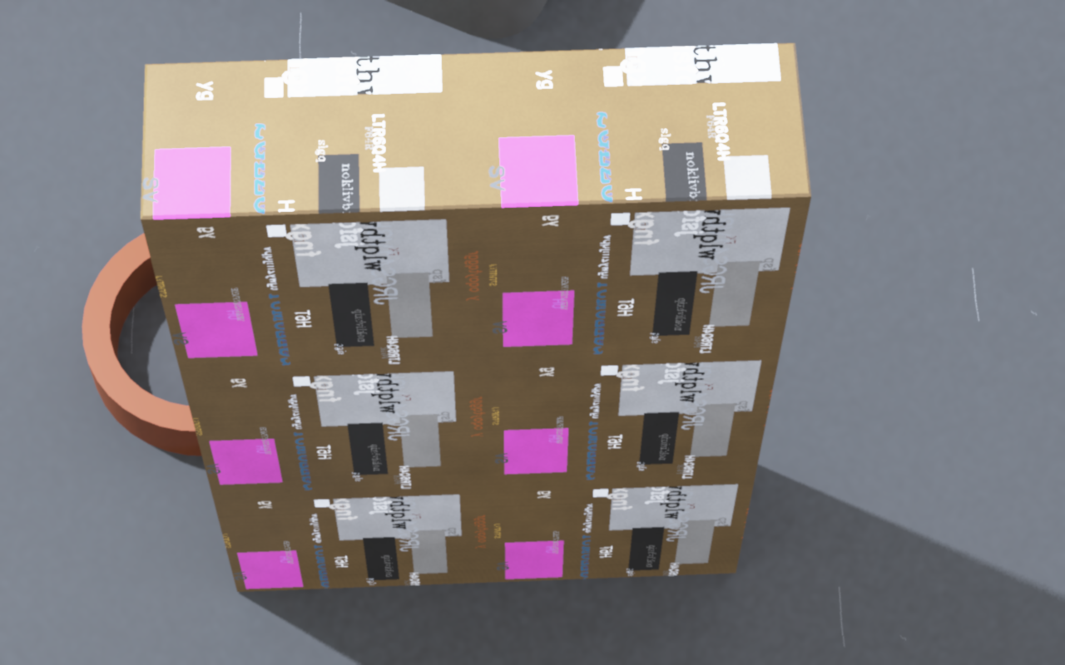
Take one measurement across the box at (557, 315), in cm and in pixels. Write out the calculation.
Physical size ≈ 19.7 cm
Endpoints: (169, 328), (788, 308)
Size in pixels = √((788 - 169)² + (328 - 308)²) = 619 px
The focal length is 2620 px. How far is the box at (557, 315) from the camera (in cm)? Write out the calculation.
Depth = focal length · physical size / size in pixels = 2620 · 19.7 / 619 = 83.4 cm
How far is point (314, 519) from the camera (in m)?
0.97
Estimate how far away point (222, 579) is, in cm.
103.5
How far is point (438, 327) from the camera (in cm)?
83.6
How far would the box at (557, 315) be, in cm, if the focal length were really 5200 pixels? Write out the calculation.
Depth = focal length · physical size / size in pixels = 5200 · 19.7 / 619 = 165.5 cm
